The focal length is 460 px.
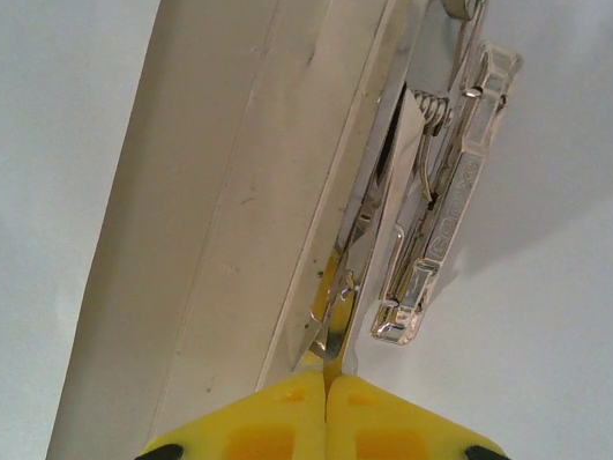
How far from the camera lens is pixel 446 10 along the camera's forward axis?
9.0cm

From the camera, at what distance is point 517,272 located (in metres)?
0.108

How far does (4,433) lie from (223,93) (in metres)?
0.085

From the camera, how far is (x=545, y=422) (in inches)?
4.78

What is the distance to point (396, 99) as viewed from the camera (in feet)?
0.305

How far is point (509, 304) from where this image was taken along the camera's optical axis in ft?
0.361

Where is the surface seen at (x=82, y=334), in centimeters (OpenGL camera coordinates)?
(-4.6, -2.2, -9.6)

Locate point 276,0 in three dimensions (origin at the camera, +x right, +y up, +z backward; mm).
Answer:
(-6, 43, -85)

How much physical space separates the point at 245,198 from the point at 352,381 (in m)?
0.042

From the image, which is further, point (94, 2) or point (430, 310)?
point (430, 310)

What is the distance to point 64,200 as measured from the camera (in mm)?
88

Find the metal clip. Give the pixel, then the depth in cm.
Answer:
(453, 202), 10.0 cm

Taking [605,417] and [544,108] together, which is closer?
[544,108]

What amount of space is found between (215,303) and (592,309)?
0.095m

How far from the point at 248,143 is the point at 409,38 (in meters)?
0.039

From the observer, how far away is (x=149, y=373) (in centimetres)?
10.0

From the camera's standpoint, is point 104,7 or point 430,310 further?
point 430,310

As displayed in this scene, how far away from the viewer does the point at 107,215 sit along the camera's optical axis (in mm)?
90
